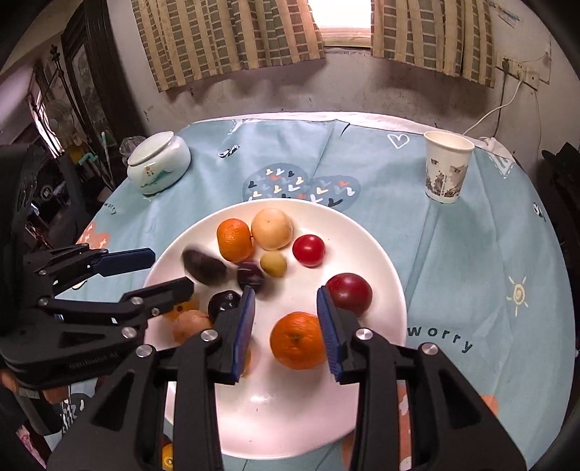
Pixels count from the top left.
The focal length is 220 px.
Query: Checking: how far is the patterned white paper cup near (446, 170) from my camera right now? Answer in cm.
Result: 21 centimeters
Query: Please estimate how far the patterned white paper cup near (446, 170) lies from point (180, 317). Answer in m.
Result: 0.32 meters
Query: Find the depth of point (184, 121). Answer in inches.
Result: 43 inches
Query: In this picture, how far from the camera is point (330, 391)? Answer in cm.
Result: 14 centimeters
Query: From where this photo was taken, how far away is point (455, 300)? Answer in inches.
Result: 7 inches
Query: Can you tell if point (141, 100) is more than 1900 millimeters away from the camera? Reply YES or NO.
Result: NO
